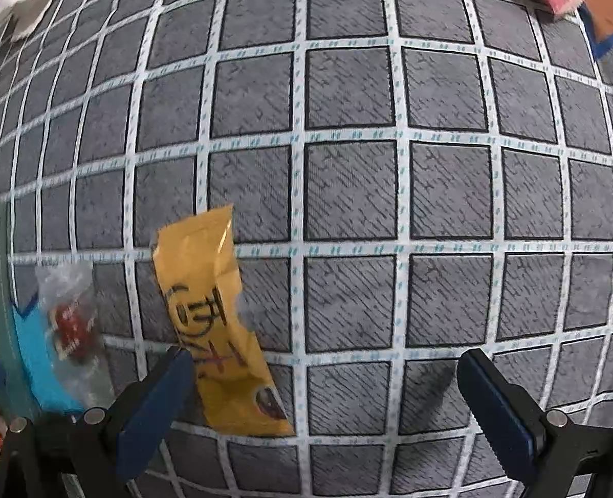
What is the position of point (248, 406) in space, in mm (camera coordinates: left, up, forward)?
(24, -64, 117)

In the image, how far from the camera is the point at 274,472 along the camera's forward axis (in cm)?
11.8

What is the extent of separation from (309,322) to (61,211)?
0.423 ft

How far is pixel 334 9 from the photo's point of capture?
0.10 meters

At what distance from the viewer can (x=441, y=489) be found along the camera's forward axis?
4.44 inches

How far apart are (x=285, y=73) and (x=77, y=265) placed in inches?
4.90

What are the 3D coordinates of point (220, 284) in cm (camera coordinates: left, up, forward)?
(3.2, -1.3, 11.5)

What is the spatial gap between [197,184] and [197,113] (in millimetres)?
29

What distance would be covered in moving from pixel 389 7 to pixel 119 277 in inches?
6.42

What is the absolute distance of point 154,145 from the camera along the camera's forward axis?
0.11 m

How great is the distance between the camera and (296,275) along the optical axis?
112 millimetres

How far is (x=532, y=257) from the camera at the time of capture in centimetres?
10.4

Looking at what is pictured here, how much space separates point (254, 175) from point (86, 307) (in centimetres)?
10.1

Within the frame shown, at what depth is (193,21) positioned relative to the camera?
0.11 m

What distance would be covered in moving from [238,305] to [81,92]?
0.442 feet

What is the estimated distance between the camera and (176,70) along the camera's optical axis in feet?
0.36

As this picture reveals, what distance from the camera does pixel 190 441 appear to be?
0.12 metres

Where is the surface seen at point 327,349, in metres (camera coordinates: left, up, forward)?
(-0.008, -0.037, 0.113)
